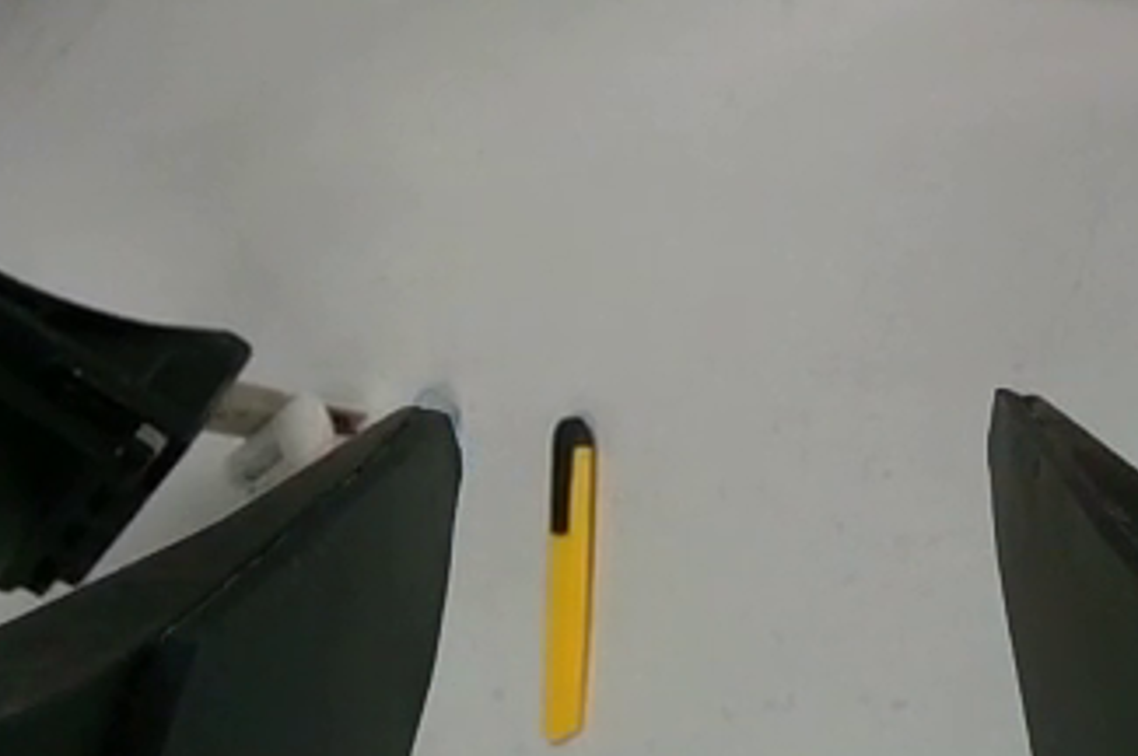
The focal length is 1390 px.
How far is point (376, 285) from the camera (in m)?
0.55
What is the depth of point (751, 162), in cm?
46.0
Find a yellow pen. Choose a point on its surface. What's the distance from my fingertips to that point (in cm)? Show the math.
Where the fingertips would meet: pixel (721, 430), depth: about 14.9 cm
Yellow pen: pixel (572, 442), depth: about 45.9 cm
Forward = object depth - fingertip depth = 45.9 - 14.9 = 31.0 cm
Right of the fingertips: about -6.0 cm
Down from the fingertips: about 4.4 cm
Total distance = sqrt(forward^2 + right^2 + down^2) = sqrt(31.0^2 + (-6.0)^2 + 4.4^2) = 31.9 cm
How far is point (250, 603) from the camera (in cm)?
9.2
